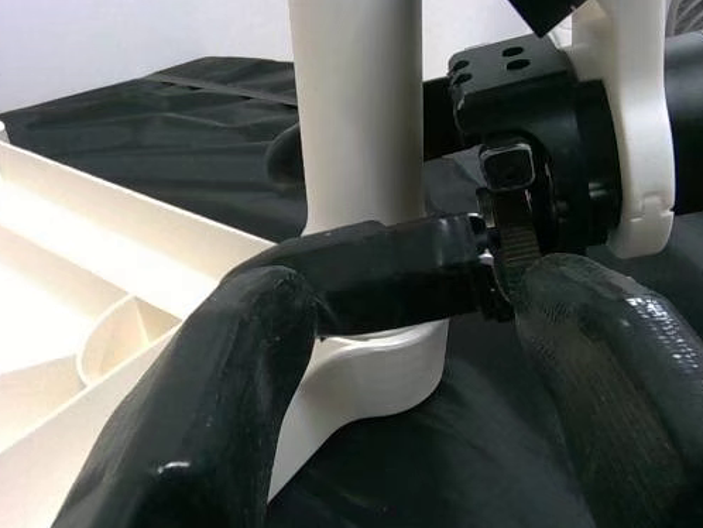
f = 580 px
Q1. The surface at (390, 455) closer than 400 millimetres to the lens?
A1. Yep

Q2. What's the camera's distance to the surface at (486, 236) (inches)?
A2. Approximately 5.0 inches

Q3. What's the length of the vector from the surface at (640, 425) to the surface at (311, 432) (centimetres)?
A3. Approximately 13.3 centimetres

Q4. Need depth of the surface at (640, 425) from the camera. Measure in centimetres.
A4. Approximately 6.1 centimetres

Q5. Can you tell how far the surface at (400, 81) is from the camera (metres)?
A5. Approximately 0.156 metres

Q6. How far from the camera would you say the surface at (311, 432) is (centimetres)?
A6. Approximately 18.2 centimetres

